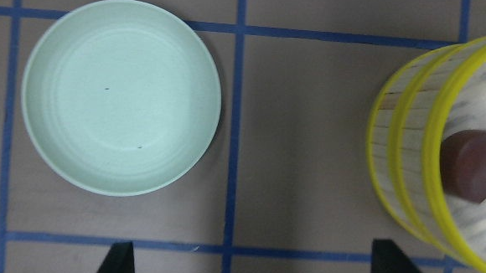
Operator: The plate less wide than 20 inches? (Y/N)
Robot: Y
